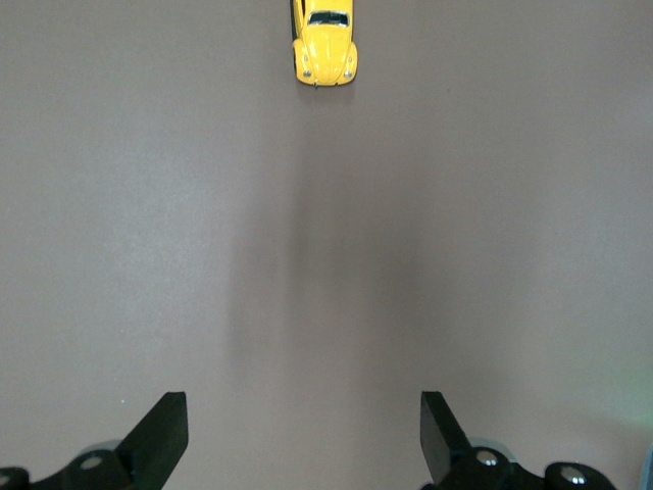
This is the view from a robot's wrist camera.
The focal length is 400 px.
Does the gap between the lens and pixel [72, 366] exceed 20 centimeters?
Yep
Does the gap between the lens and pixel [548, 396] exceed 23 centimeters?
Yep
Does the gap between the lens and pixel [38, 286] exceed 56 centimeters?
Nope
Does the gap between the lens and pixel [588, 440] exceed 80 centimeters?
Nope
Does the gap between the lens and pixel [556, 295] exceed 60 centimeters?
Nope
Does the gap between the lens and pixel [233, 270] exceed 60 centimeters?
Nope
